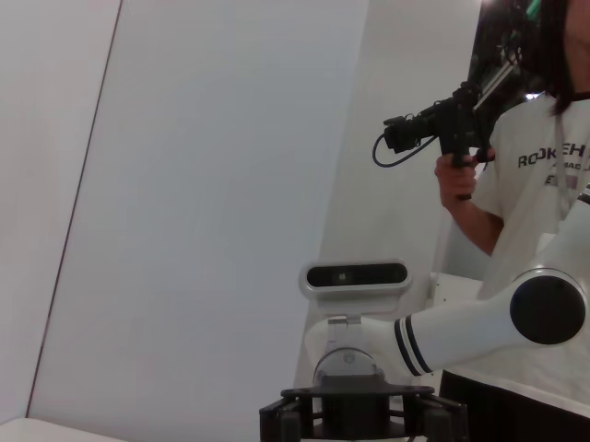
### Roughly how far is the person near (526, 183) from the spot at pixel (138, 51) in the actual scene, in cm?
72 cm.

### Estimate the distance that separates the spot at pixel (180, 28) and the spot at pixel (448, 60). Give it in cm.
92 cm.

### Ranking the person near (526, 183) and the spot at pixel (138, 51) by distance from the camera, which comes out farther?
The person near (526, 183).

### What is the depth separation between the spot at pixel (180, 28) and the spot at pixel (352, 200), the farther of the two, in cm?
67 cm.

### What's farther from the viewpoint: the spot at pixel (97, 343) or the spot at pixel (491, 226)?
The spot at pixel (491, 226).

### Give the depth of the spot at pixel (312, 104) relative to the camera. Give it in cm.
90 cm.

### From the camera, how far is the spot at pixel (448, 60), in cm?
157 cm.

